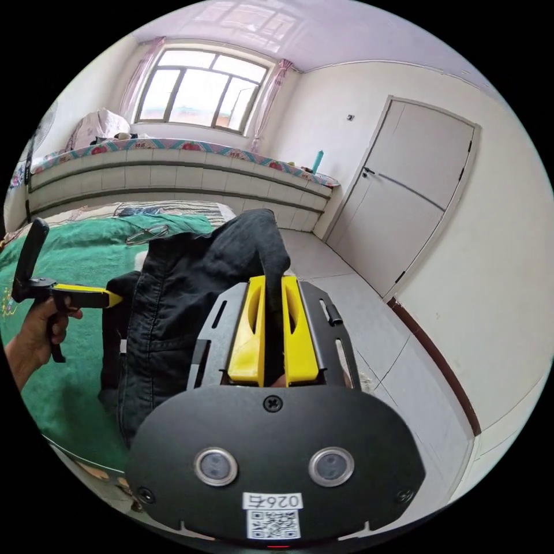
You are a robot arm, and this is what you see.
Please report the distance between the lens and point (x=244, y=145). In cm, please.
251.1
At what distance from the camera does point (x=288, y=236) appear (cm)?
197.4
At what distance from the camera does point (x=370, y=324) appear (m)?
1.174
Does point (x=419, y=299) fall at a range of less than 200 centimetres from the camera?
yes
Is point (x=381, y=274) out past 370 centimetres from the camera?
no
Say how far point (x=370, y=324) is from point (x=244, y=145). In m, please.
3.562
